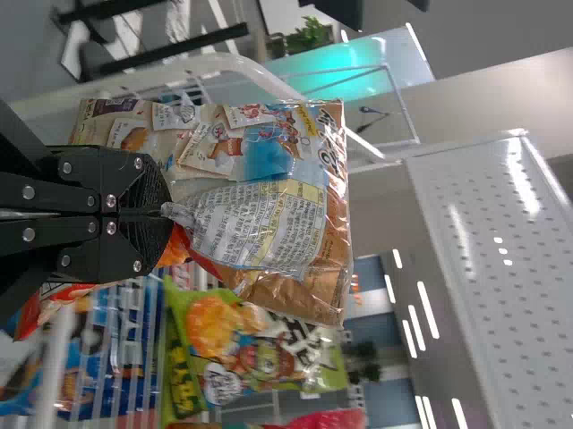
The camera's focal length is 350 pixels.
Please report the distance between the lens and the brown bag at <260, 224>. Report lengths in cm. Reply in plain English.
About 15.0 cm.
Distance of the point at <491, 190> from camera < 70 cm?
Yes
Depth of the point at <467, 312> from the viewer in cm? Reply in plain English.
I'd say 43.0 cm.
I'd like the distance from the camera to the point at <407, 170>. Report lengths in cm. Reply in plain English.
Looks like 53.9 cm.
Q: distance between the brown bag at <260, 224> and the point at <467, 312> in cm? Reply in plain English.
38.1 cm or so.
